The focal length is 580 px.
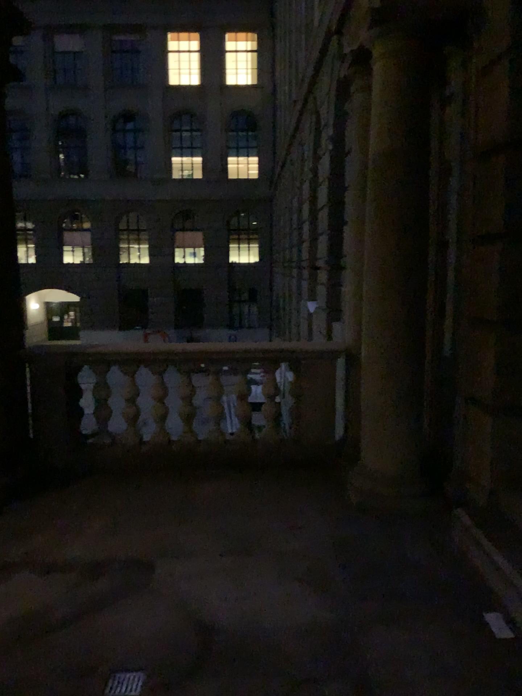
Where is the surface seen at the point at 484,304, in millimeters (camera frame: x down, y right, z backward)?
(-226, 1414, -3643)

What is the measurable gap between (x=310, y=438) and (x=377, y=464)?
2.79ft

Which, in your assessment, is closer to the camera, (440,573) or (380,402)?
(440,573)

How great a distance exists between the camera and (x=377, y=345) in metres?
3.75

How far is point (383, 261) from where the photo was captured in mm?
3688

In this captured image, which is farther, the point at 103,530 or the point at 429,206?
the point at 429,206

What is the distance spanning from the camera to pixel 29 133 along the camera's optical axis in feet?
15.1

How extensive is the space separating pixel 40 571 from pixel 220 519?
1.11 m

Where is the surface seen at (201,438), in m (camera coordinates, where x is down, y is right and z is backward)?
(0.79, -0.48, -4.69)

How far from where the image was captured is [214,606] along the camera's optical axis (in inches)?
109

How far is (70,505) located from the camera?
12.8 ft

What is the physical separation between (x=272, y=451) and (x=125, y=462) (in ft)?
3.88

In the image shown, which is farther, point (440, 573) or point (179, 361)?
point (179, 361)

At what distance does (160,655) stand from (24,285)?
3129 millimetres

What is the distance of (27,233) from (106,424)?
1617 millimetres

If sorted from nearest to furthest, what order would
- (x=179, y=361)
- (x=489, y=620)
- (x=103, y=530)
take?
1. (x=489, y=620)
2. (x=103, y=530)
3. (x=179, y=361)

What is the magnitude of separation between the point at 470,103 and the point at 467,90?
86 millimetres

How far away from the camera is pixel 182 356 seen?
4582 mm

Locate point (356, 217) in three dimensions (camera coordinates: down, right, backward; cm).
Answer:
(-90, 70, -422)

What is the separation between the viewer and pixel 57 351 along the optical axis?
14.6 ft

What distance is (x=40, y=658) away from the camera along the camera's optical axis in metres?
2.41

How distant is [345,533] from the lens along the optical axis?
3.51m

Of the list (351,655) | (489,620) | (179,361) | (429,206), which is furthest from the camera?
(179,361)
